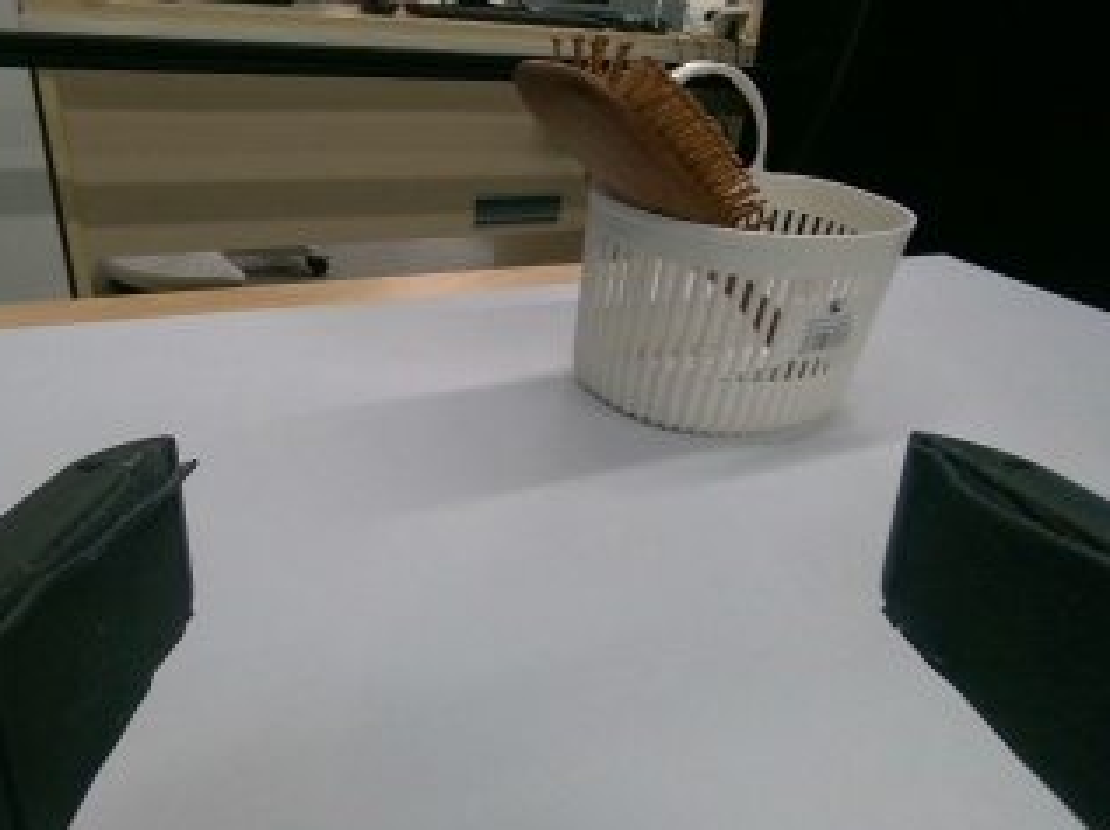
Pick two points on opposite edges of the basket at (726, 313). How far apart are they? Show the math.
Actual size ~ 14.2 cm
Opposite edges: (591, 203), (872, 321)
Size in the image = sqrt((872 - 591)**2 + (321 - 203)**2) = 305 px
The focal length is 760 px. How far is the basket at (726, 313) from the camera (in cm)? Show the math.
Depth = focal length * actual size / size in the image = 760 * 14.2 / 305 = 35.4 cm
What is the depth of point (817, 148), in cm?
144.1
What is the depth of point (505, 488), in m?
0.318
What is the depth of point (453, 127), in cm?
153.3
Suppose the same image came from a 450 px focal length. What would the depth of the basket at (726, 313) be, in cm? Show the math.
Depth = focal length * actual size / size in the image = 450 * 14.2 / 305 = 21.0 cm
